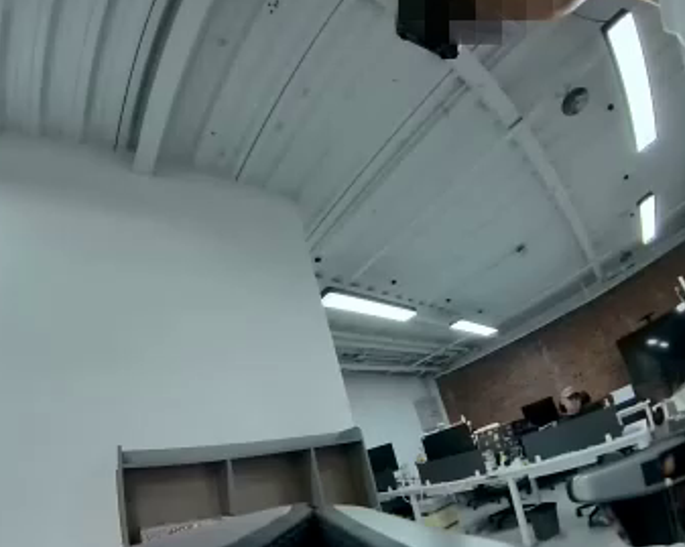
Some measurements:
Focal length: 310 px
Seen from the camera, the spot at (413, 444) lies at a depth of 4.477 m.
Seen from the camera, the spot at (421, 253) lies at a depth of 3.119 m.
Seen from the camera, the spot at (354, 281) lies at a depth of 3.227 m.
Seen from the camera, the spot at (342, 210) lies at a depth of 2.407 m.
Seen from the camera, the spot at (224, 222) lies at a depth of 1.601 m.
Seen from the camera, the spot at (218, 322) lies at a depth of 1.192 m.
